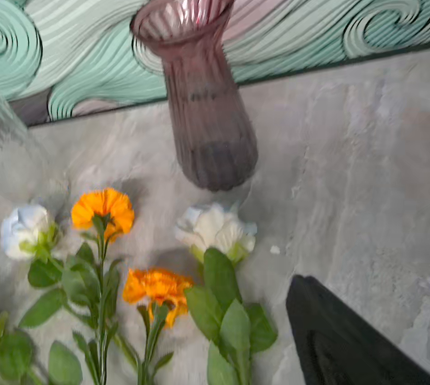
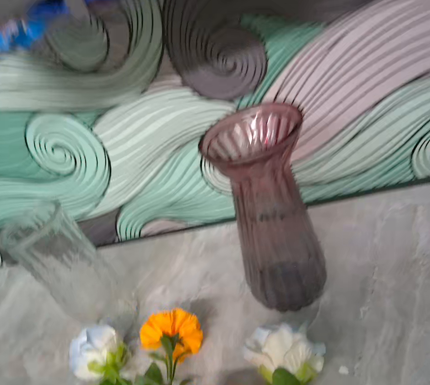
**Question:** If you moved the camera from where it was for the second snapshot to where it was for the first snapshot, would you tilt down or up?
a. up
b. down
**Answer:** b.

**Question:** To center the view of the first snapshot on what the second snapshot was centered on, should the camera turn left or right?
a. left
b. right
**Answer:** a.

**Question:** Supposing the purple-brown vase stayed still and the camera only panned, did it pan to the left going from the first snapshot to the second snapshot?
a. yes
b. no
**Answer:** a.

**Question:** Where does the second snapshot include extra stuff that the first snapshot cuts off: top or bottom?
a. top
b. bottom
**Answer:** a.

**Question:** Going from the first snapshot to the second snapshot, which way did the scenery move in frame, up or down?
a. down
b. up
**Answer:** a.

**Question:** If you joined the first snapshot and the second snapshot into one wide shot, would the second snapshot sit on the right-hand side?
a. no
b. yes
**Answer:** a.

